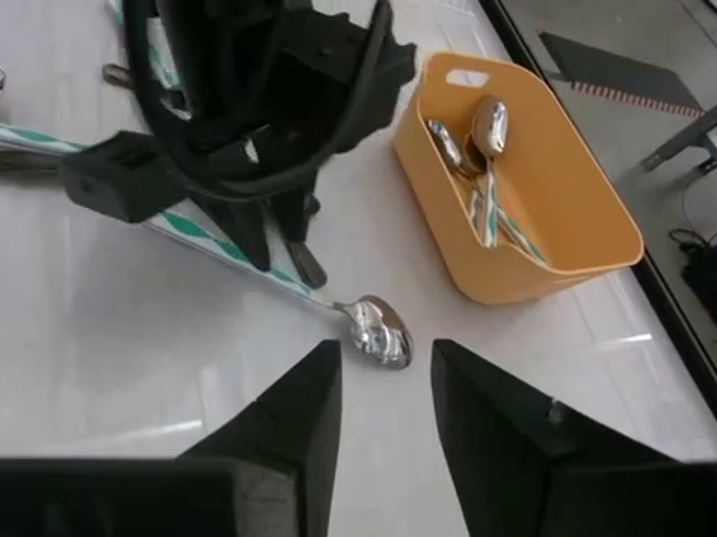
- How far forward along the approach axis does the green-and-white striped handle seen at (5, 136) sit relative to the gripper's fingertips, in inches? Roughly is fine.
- Approximately 7 in
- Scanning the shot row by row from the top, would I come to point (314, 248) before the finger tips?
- Yes
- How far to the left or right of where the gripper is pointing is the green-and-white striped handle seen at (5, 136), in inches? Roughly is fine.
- 8 in to the left
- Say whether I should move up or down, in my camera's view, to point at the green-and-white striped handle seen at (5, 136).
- Up
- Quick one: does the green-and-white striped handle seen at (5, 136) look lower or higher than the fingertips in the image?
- Higher
